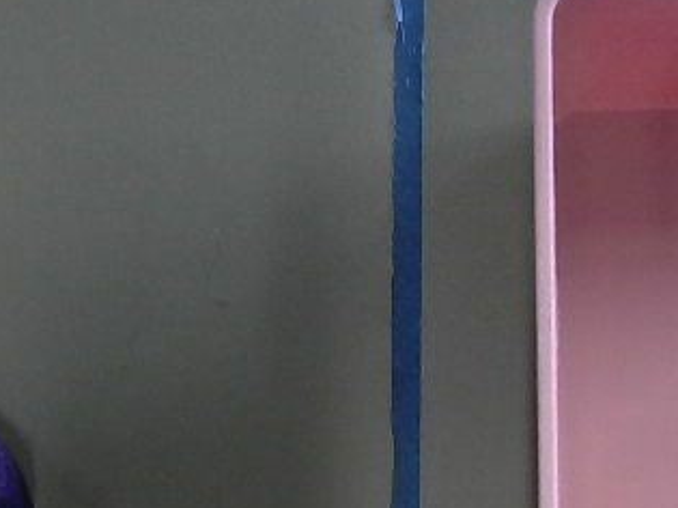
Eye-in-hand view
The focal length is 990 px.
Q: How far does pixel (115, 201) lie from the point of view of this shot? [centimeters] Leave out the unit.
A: 35.5
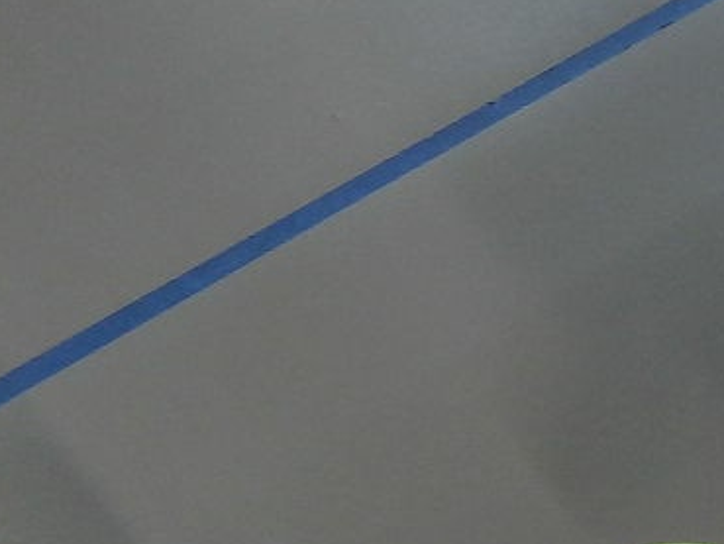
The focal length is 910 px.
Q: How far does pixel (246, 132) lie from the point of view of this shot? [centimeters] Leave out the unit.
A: 38.1
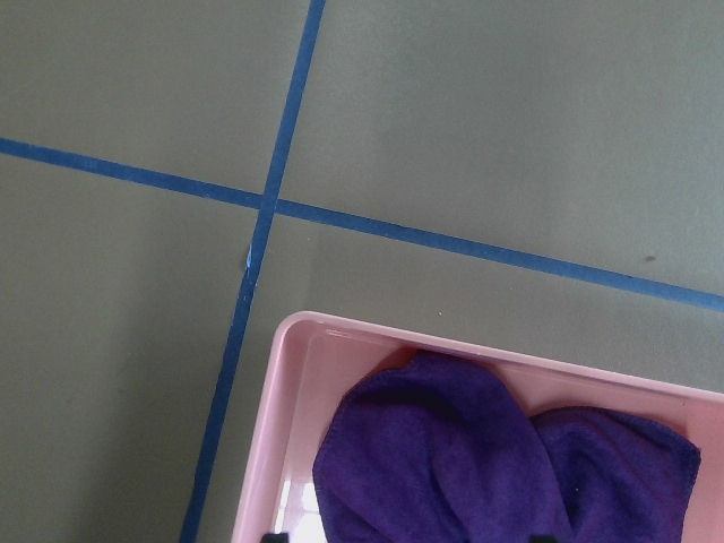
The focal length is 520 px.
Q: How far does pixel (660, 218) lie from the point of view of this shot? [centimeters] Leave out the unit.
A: 36.4
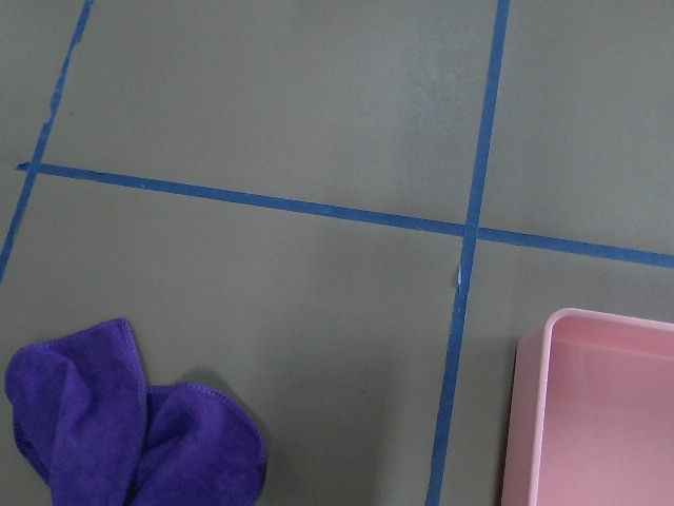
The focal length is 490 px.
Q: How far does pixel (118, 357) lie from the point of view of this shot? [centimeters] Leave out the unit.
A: 40.6
